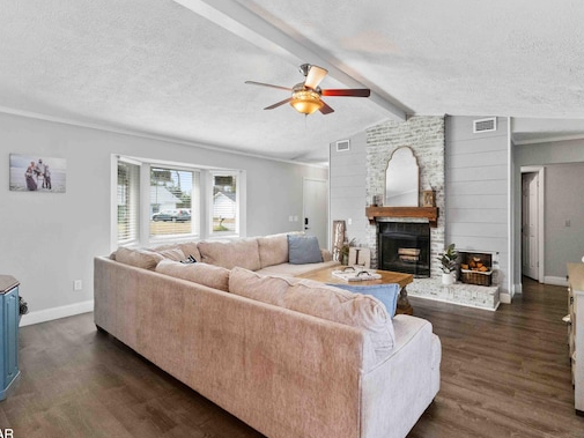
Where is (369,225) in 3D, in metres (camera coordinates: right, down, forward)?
(1.40, 0.12, 5.95)

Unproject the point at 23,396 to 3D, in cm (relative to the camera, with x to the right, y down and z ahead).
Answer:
(-188, 125, 244)

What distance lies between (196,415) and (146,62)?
9.52 ft

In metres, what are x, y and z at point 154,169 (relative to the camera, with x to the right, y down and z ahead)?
(-2.17, -0.79, 5.34)

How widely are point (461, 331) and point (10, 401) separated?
13.0 ft

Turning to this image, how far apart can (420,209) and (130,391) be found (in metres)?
4.41

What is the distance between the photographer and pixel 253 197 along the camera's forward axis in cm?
663

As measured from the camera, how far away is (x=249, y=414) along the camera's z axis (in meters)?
1.95

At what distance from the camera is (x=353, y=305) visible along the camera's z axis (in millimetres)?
1628

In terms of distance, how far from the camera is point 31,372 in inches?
109

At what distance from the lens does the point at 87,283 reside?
4.40 m

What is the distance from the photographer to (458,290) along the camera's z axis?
4.62m

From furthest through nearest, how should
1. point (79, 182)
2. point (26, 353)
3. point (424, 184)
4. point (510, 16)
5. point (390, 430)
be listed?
1. point (424, 184)
2. point (79, 182)
3. point (26, 353)
4. point (510, 16)
5. point (390, 430)

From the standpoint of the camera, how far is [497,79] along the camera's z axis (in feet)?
10.1

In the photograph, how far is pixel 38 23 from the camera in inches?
93.6

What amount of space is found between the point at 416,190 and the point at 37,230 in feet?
17.0

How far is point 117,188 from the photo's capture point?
4.73 meters

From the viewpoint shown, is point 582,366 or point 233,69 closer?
point 582,366

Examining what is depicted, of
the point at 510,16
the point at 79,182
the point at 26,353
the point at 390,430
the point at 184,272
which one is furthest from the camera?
the point at 79,182

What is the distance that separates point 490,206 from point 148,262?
4.53 meters

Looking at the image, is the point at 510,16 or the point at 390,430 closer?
the point at 390,430

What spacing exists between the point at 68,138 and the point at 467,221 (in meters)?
5.56

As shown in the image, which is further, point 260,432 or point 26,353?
point 26,353
